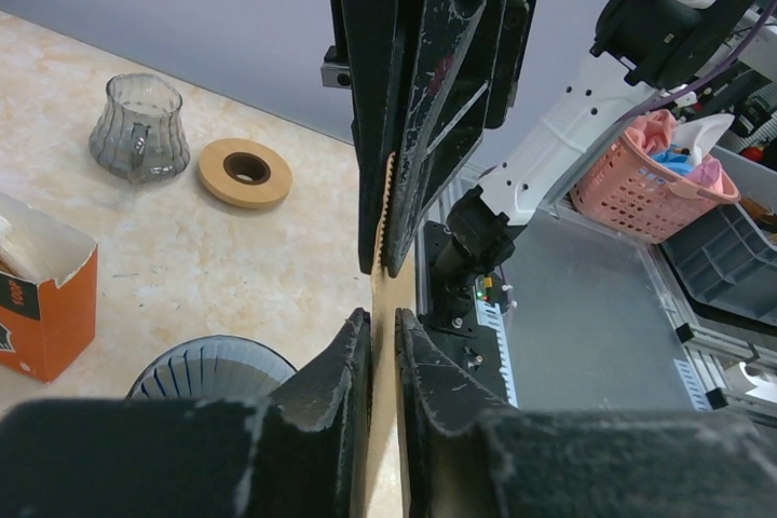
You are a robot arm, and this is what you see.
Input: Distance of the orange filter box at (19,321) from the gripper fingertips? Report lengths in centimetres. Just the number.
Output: 31.2
